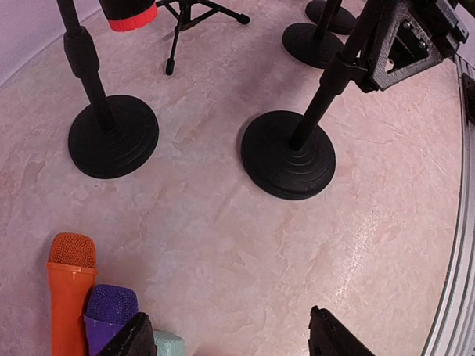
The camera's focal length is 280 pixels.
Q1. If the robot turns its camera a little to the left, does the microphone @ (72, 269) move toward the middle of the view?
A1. Yes

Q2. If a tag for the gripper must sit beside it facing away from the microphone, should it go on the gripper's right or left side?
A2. Right

